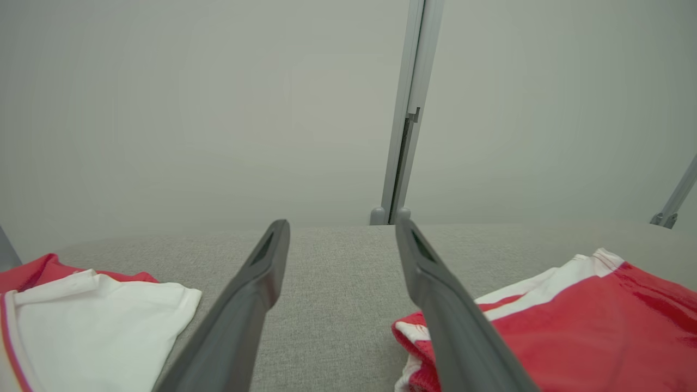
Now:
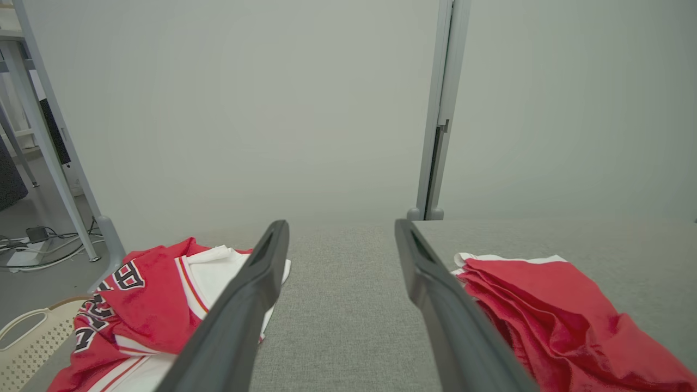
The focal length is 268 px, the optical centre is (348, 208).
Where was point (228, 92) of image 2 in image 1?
[148, 56]
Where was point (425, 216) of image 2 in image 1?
[389, 217]
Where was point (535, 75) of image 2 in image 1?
[512, 64]
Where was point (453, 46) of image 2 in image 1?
[428, 21]
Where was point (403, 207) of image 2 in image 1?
[366, 207]
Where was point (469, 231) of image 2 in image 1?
[448, 240]
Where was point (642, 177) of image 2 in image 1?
[607, 179]
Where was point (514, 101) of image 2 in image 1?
[489, 92]
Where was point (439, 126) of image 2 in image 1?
[408, 116]
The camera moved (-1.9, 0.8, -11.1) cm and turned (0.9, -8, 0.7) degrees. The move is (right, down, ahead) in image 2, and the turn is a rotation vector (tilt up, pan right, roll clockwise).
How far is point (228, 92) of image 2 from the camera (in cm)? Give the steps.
In image 1: (148, 56)
Lens distortion: too large to triangulate
Depth by eye ~ 67.2 cm
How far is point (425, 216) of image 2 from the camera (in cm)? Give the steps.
In image 1: (389, 217)
Lens distortion: small
Corrected for the turn = (389, 217) rotated by (-0.9, 8, -0.7) degrees = (429, 221)
Parallax in y = 221 - 216 = 5 px, too small to triangulate
Depth by eye ~ 87.3 cm
